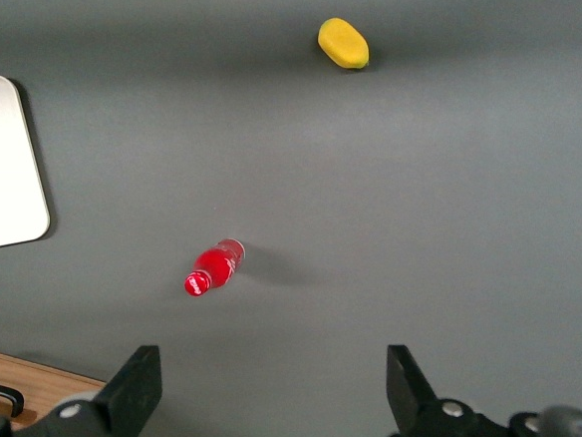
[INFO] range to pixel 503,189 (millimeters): 590
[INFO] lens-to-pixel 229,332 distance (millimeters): 646
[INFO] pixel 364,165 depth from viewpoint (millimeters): 593
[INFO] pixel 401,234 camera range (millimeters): 608
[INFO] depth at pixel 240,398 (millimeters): 667
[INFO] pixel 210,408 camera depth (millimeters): 674
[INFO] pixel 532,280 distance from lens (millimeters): 616
